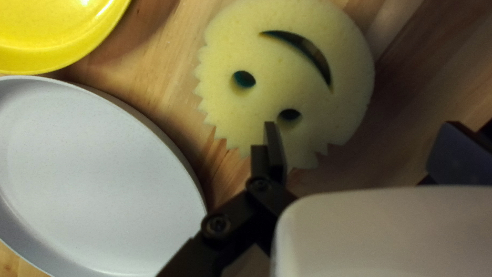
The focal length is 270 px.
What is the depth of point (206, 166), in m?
0.231
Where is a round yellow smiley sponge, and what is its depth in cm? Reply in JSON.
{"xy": [264, 85], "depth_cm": 15.0}
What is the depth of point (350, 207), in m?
0.074
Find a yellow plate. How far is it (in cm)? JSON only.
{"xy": [53, 30], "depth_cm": 19.4}
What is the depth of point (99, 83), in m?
0.211
